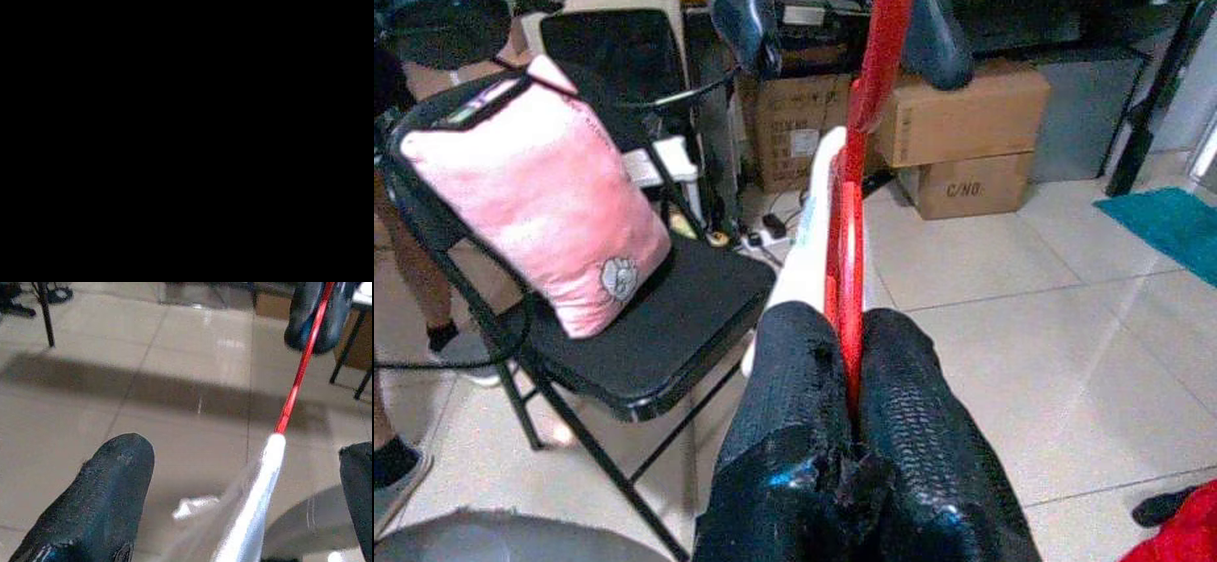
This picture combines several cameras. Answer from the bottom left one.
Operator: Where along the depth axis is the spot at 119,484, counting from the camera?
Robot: 7.5 cm
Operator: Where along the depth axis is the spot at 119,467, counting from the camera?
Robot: 8.0 cm
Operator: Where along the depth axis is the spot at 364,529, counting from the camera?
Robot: 8.2 cm
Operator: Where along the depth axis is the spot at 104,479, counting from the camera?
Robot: 7.3 cm
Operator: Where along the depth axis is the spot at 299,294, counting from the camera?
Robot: 20.7 cm
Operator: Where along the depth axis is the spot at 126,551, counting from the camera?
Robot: 7.9 cm
